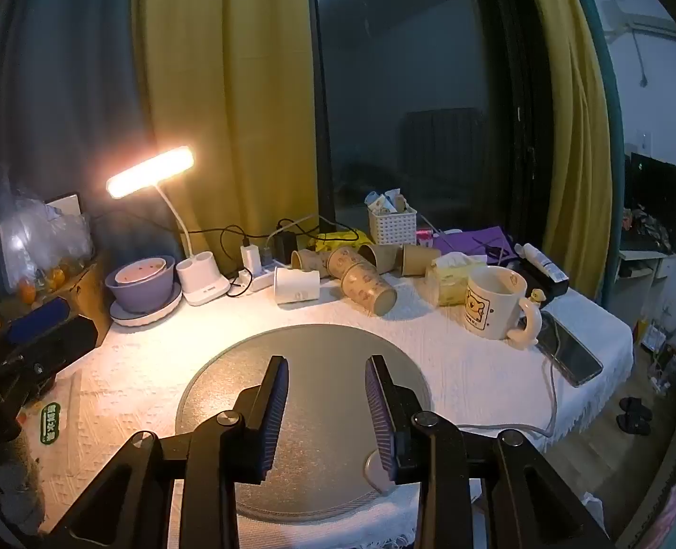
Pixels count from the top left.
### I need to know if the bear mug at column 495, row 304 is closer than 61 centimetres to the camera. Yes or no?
Yes

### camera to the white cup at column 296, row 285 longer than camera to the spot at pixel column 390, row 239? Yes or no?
No

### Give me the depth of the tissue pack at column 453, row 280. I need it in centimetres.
48.0

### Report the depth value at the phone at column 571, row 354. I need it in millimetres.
322

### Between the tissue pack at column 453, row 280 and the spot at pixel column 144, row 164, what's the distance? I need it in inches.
21.6

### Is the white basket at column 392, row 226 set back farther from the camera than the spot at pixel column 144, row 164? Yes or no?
Yes

